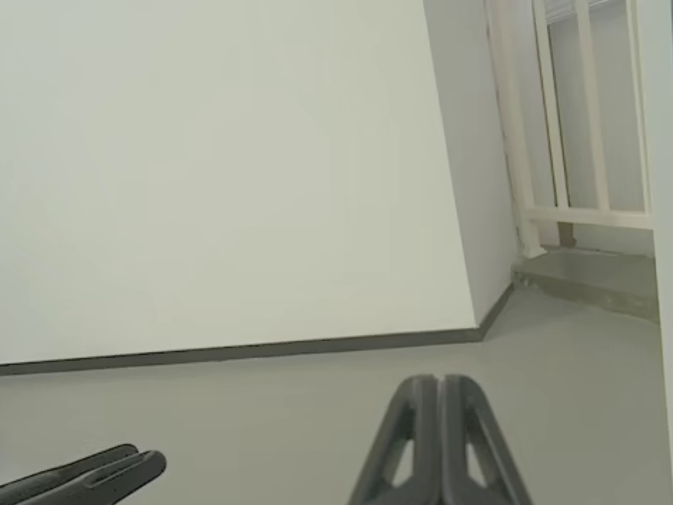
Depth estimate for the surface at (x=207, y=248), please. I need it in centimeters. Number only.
204.6

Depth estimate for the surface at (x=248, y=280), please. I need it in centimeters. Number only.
201.7

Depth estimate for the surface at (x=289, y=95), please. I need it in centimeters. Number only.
181.7

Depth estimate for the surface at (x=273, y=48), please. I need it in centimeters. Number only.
179.6

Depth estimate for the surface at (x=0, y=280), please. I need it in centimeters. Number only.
209.5

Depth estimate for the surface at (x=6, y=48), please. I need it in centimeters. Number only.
206.1

